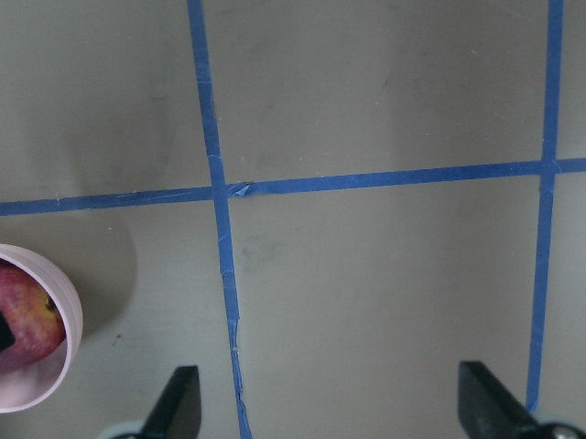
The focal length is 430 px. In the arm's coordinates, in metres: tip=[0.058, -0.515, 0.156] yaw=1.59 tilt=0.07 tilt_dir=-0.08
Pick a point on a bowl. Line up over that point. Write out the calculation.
Bowl: at (29, 384)
Where the gripper would land: (313, 261)
Offset right in the picture ≈ -0.205 m
Offset up in the picture ≈ -0.077 m
Picture right, in the arm's axes = (cos(yaw), sin(yaw)) = (cos(1.59), sin(1.59)) = (-0.019, 1.000)
Picture up, in the arm's axes = (-sin(yaw), cos(yaw)) = (-1.000, -0.019)
Move = offset right · picture right + offset up · picture up = -0.205 · (-0.019, 1.000) + (-0.077) · (-1.000, -0.019) = (0.081, -0.204) m
Goal = tip + move = (0.058, -0.515) + (0.081, -0.204) = (0.139, -0.719) m
Distance to move = √(0.081² + (-0.204)²) = 0.219 m
Lined up already (within 0.02 m)? 0.219 ≥ 0.02, so no
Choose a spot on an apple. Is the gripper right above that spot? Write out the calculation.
Apple: at (31, 324)
Where the gripper would land: (313, 261)
Offset right in the picture ≈ -0.180 m
Offset up in the picture ≈ -0.022 m
Picture right, in the arm's axes = (cos(yaw), sin(yaw)) = (cos(1.59), sin(1.59)) = (-0.019, 1.000)
Picture up, in the arm's axes = (-sin(yaw), cos(yaw)) = (-1.000, -0.019)
Move = offset right · picture right + offset up · picture up = -0.180 · (-0.019, 1.000) + (-0.022) · (-1.000, -0.019) = (0.025, -0.180) m
Goal = tip + move = (0.058, -0.515) + (0.025, -0.180) = (0.083, -0.695) m
Distance to move = √(0.025² + (-0.180)²) = 0.182 m
Lined up (within 0.02 m)? 0.182 ≥ 0.02, so no
